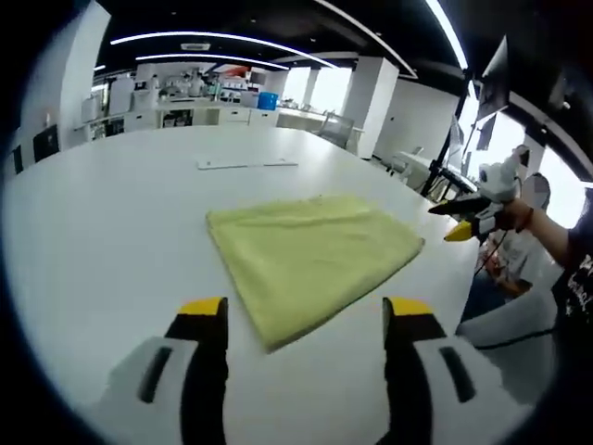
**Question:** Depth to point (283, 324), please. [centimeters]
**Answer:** 18.0

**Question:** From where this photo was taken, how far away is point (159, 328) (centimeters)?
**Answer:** 13.5

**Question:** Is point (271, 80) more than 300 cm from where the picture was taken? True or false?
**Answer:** true

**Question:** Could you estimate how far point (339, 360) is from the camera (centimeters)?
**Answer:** 15.9

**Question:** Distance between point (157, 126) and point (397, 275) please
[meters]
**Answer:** 2.456

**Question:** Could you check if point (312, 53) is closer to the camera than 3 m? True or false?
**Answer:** false

